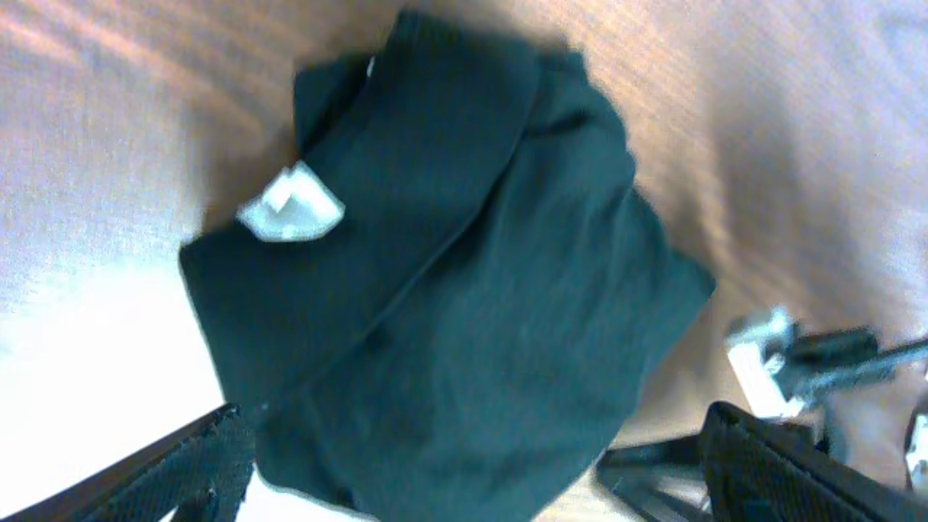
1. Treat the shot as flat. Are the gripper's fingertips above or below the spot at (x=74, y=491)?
above
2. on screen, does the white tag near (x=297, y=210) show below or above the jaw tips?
above
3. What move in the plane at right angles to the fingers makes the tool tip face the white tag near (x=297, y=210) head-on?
0.07 m to the left; 0.01 m up
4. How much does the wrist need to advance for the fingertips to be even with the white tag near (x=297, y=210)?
0.10 m
